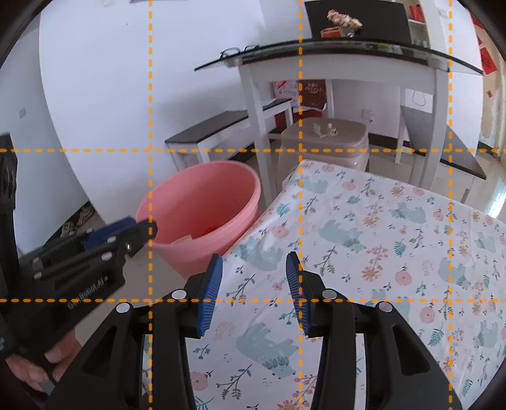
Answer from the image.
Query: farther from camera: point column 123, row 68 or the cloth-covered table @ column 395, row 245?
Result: point column 123, row 68
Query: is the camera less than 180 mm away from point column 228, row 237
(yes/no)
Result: no
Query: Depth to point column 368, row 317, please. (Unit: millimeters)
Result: 63 mm
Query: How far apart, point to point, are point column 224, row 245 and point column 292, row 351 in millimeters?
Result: 155 mm
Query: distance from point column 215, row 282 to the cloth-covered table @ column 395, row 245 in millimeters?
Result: 228 mm
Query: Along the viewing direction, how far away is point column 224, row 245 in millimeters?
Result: 248 mm
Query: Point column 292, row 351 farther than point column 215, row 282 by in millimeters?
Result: 44 mm
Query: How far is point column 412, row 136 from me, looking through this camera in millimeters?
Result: 501 mm
